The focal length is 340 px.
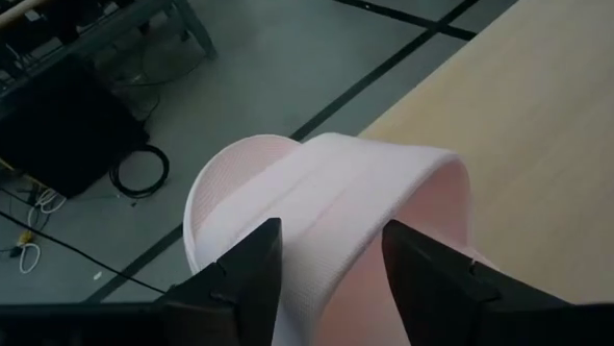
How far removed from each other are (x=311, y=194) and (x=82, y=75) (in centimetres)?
205.9

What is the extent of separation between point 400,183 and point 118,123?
215.8 centimetres

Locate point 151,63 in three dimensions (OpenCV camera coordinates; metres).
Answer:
(-1.183, -0.833, 2.537)

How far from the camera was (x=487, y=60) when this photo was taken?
232mm

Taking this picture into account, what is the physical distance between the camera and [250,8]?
269.7 cm

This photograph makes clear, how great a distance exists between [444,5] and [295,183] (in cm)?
224.0

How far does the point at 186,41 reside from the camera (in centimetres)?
259.5

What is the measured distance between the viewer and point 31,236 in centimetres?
183.6

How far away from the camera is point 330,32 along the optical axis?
216.2cm

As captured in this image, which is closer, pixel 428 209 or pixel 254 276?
pixel 254 276

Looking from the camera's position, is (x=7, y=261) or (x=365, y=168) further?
(x=7, y=261)

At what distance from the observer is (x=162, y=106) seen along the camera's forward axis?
2.222 meters

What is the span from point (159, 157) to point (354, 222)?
74.00 inches

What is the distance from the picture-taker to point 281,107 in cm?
185.1

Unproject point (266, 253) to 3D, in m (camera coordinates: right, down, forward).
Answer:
(-0.010, 0.019, 0.079)

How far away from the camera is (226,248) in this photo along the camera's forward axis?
0.124m

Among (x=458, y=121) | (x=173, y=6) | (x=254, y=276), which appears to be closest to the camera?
(x=254, y=276)

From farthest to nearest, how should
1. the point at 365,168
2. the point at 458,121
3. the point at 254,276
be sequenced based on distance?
the point at 458,121 > the point at 365,168 > the point at 254,276

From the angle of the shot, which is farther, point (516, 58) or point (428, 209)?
point (516, 58)

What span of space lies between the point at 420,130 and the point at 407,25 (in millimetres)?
2003

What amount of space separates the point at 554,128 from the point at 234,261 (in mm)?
194

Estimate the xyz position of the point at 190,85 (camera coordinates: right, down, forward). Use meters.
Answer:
(-0.786, -0.587, 2.270)

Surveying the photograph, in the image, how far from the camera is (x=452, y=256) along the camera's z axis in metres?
0.077
